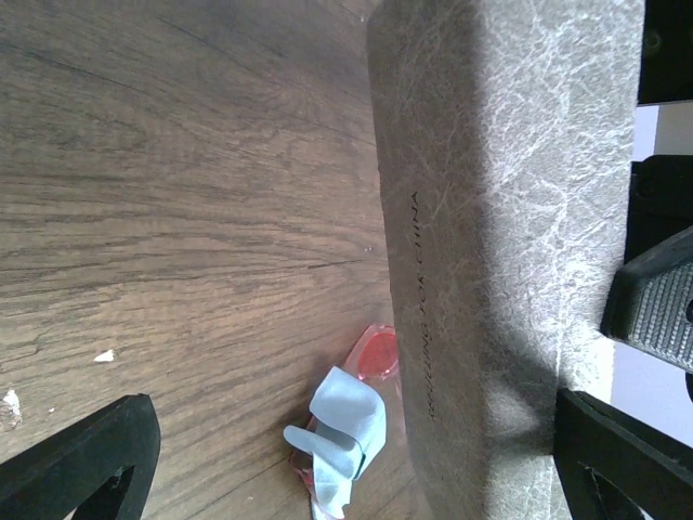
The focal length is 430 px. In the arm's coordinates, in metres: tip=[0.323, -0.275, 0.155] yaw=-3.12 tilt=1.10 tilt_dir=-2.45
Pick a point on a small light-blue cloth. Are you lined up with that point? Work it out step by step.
Small light-blue cloth: at (348, 439)
Spot straight below the gripper: (60, 379)
Offset right in the picture ≈ 0.153 m
Offset up in the picture ≈ -0.050 m
Picture right, in the arm's axes = (cos(yaw), sin(yaw)) = (cos(-3.12), sin(-3.12)) = (-1.000, -0.022)
Picture up, in the arm's axes = (-sin(yaw), cos(yaw)) = (0.022, -1.000)
Move = offset right × picture right + offset up × picture up = 0.153 × (-1.000, -0.022) + (-0.050) × (0.022, -1.000) = (-0.154, 0.047) m
Goal = tip + move = (0.323, -0.275) + (-0.154, 0.047) = (0.169, -0.228) m
Length of the move = √((-0.154)² + 0.047²) = 0.161 m
Lined up (within 0.02 m)? 0.161 ≥ 0.02, so no
